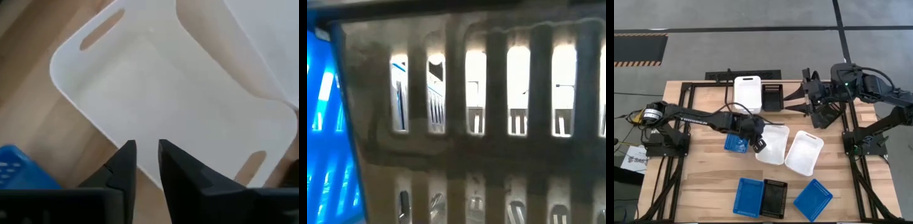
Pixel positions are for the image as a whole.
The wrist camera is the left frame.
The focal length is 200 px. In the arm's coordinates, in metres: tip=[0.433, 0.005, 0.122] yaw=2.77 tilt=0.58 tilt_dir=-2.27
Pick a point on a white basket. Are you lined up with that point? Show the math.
White basket: pixel (177, 112)
Spot straight below the gripper: (114, 152)
Error right in the picture ≈ 0.076 m
Error up in the picture ≈ 0.049 m
Picture right, in the arm's axes = (cos(yaw), sin(yaw)) = (cos(2.77), sin(2.77)) = (-0.932, 0.363)
Picture up, in the arm's axes = (-sin(yaw), cos(yaw)) = (-0.363, -0.932)
Move = error right * picture right + error up * picture up = 0.076 * (-0.932, 0.363) + 0.049 * (-0.363, -0.932) = (-0.089, -0.018) m
Target = tip + move = (0.433, 0.005) + (-0.089, -0.018) = (0.344, -0.013) m
Distance to move = sqrt((-0.089)^2 + (-0.018)^2) = 0.091 m
Lined up (within 0.02 m)? 0.091 >= 0.02, so no
